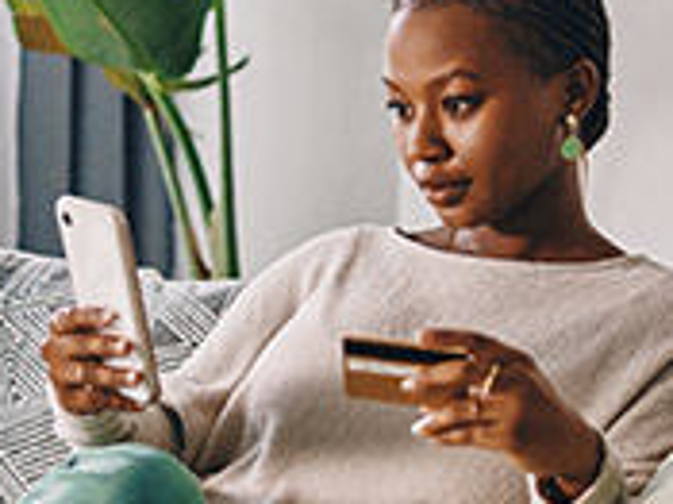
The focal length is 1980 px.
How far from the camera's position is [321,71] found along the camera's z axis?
271 centimetres

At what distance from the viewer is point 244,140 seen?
2.86m

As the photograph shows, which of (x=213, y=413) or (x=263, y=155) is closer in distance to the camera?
(x=213, y=413)

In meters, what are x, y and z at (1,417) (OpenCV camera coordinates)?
(-0.35, 0.18, 2.08)

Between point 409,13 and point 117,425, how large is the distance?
0.44 m

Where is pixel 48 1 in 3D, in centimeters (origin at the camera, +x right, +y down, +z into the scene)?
(-36, -32, 248)

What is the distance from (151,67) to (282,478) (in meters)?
0.90

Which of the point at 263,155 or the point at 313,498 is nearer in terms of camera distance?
the point at 313,498

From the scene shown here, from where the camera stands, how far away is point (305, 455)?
66.5 inches

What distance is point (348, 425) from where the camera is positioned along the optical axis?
168cm

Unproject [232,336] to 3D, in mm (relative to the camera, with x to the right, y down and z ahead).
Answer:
(-97, 79, 1863)

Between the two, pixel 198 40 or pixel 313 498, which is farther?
pixel 198 40

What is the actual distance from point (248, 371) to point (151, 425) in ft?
0.41

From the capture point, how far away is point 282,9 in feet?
9.10

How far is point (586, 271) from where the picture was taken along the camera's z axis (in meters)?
1.67

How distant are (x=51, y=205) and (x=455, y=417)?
6.01 ft

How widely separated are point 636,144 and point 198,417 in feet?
2.00

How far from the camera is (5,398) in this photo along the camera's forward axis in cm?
209

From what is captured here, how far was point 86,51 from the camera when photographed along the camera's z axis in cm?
249

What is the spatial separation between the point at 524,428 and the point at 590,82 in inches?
16.8

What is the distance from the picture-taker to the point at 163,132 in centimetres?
319
